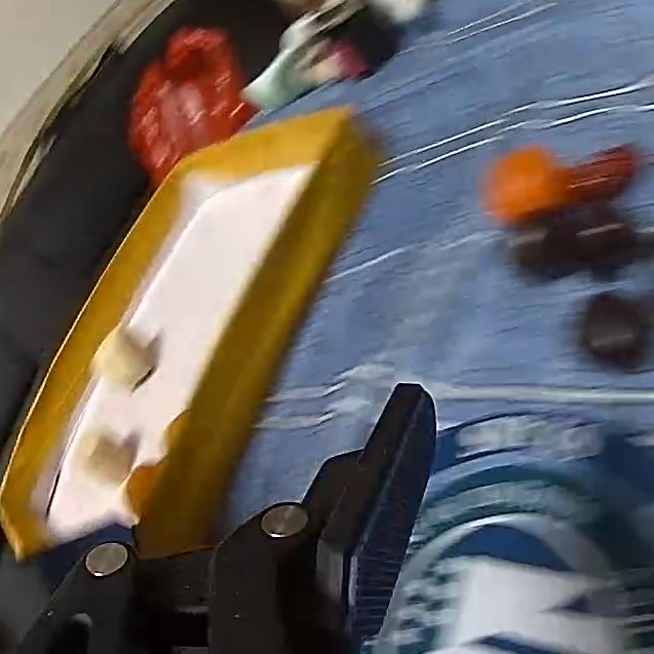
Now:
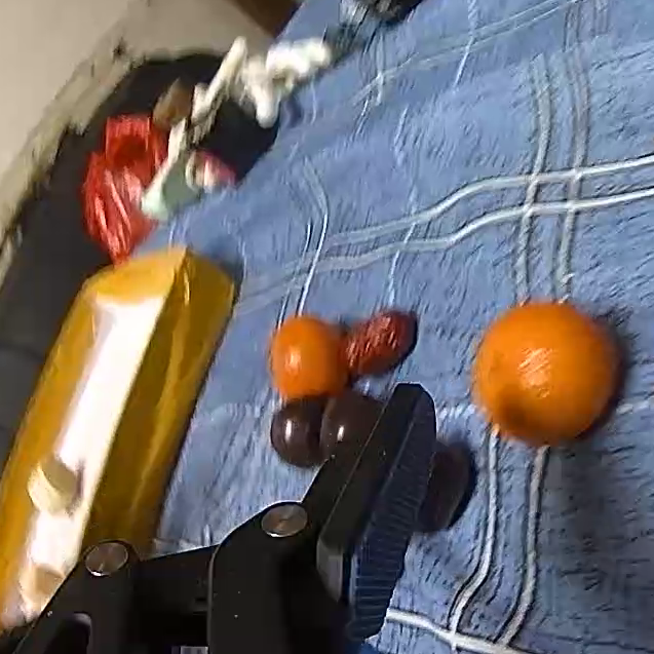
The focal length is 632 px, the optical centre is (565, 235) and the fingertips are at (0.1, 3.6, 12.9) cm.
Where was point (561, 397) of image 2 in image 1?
out of view
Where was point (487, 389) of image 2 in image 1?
out of view
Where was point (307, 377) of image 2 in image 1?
[533, 198]
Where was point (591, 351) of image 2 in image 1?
out of view
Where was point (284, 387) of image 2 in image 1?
[505, 208]
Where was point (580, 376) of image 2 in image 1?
out of view
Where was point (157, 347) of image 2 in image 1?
[309, 197]
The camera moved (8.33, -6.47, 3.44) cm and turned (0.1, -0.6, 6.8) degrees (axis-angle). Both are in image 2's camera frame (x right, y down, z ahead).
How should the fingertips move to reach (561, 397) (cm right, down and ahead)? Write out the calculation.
Same point in image 1: out of view, so can't triangulate
Estimated depth ≈ 14.4 cm
Right of the camera = (x − centre x) × depth / focal length = (561 − 565) × 14.4 / 632 = -0.1 cm
Down from the camera = (y − centre y) × depth / focal length = (397 − 235) × 14.4 / 632 = 3.7 cm
Offset = (right, down, depth) − fingertips = (-0.1, 3.7, 14.4) − (0.1, 3.6, 12.9) = (-0.2, 0.1, 1.5) cm
Between the fingers? maybe
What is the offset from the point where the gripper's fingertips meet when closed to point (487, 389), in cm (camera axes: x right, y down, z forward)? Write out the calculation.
Same point in image 1: out of view, so can't triangulate
Estimated depth ≈ 15.2 cm
Right of the camera = (x − centre x) × depth / focal length = (487 − 565) × 15.2 / 632 = -1.9 cm
Down from the camera = (y − centre y) × depth / focal length = (389 − 235) × 15.2 / 632 = 3.7 cm
Offset = (right, down, depth) − fingertips = (-1.9, 3.7, 15.2) − (0.1, 3.6, 12.9) = (-2.0, 0.1, 2.3) cm
Between the fingers? no
